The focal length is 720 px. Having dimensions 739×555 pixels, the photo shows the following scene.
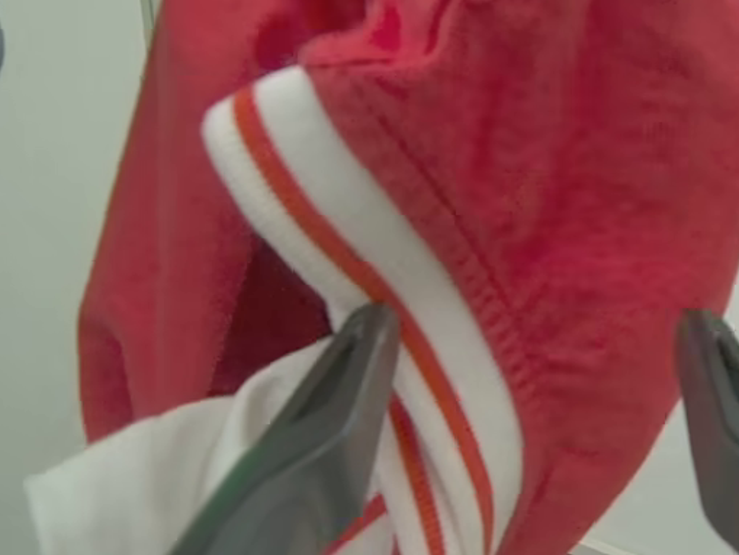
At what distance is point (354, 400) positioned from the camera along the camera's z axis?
0.089 meters

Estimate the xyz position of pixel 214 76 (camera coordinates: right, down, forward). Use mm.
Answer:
(-21, -28, 107)

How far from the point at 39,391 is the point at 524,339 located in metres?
0.797

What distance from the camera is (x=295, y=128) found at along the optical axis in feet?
0.306

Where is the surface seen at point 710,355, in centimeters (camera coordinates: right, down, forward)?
(4.5, 1.0, 8.9)

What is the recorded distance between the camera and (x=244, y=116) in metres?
0.094

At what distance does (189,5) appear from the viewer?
11.1cm

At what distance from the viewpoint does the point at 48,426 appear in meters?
0.835

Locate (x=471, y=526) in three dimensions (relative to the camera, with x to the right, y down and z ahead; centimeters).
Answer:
(1.6, 4.1, 11.7)

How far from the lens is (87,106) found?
2.638ft

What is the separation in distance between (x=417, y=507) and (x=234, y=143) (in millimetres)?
61

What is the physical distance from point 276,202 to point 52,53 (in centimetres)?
75.8

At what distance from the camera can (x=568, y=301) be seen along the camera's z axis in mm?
113

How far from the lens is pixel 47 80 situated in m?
0.770

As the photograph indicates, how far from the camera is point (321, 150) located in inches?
3.71
